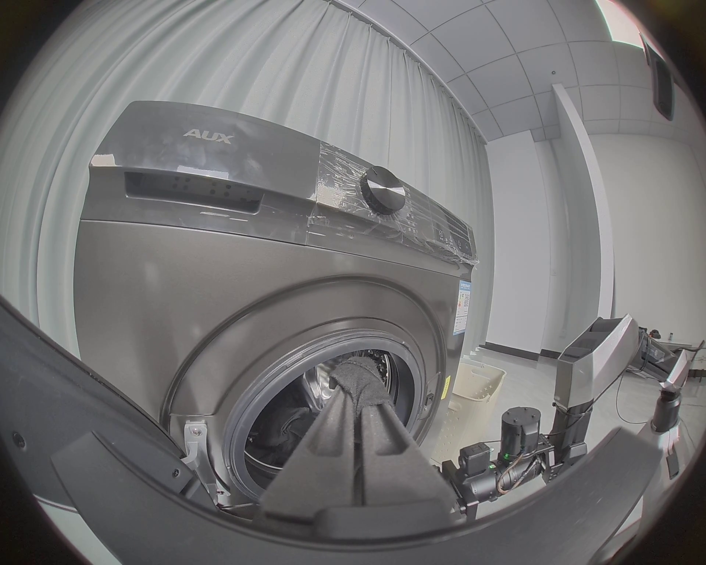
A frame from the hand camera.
Work out how far the point at (515, 274) is from the camera's viewpoint. Reply in plain English.
In camera coordinates, the point at (515, 274) has a depth of 1.936 metres.
How long would a straight line from the point at (364, 309) to the point at (512, 177) be? Reply in plain English.
The real-world distance between the point at (364, 309) and the point at (512, 177) is approximately 3.124 metres.
What's the distance from my viewpoint to the point at (310, 232)? Reply in plain English.
Measured from the camera, the point at (310, 232) is 0.178 metres away.
How much is the distance from the point at (395, 242) to the point at (310, 232)? Reply in plain English.
Going straight from the point at (395, 242) to the point at (310, 232) covers 0.115 metres.
What distance separates the point at (395, 242) from the camera? Reply in plain English.
The point at (395, 242) is at a depth of 0.241 metres.
Could you figure out which of the point at (282, 189) and the point at (512, 177) is farther away? Reply in plain English.
Depth comparison of the point at (282, 189) and the point at (512, 177): the farther is the point at (512, 177).
